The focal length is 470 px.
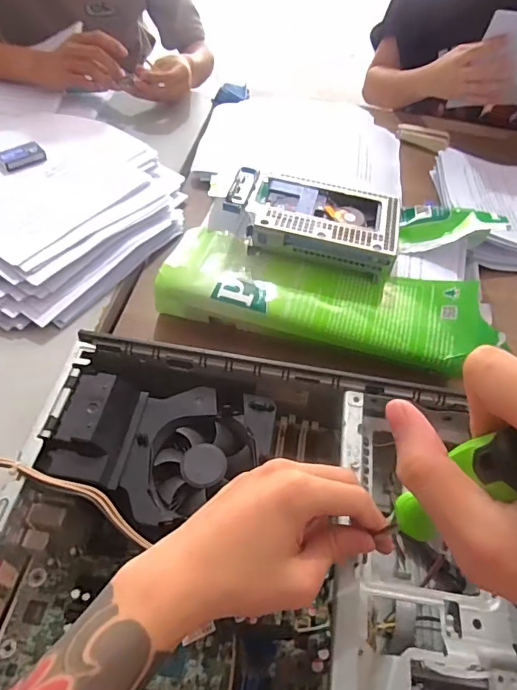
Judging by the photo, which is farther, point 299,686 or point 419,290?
point 419,290

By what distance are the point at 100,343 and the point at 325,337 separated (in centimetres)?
21.9

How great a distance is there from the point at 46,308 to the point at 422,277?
41.7 centimetres

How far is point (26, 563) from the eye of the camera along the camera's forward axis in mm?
375

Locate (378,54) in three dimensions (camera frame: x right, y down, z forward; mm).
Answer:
(264, -637, 1010)

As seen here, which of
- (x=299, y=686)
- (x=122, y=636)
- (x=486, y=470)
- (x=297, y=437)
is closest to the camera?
(x=486, y=470)

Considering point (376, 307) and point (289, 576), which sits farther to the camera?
point (376, 307)

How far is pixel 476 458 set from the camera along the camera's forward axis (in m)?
0.174

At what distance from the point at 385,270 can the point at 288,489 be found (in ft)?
1.032

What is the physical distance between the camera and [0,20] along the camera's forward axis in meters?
0.967

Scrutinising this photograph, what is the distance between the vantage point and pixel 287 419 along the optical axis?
0.447 m

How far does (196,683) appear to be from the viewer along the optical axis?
13.42 inches

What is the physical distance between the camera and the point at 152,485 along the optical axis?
0.359 meters

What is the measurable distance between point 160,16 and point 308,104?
42.3cm

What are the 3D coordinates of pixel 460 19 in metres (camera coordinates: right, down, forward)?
(0.406, -0.654, 0.917)

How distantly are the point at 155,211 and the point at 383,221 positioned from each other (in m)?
0.283

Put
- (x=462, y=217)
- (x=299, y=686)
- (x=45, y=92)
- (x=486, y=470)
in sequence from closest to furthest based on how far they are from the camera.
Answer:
1. (x=486, y=470)
2. (x=299, y=686)
3. (x=462, y=217)
4. (x=45, y=92)

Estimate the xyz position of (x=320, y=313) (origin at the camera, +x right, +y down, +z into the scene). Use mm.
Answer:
(64, -32, 487)

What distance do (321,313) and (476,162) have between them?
1.498 feet

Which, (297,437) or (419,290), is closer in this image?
(297,437)

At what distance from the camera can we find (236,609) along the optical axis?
247 millimetres

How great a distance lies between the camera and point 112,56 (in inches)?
30.39

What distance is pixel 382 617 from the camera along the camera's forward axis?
0.358m
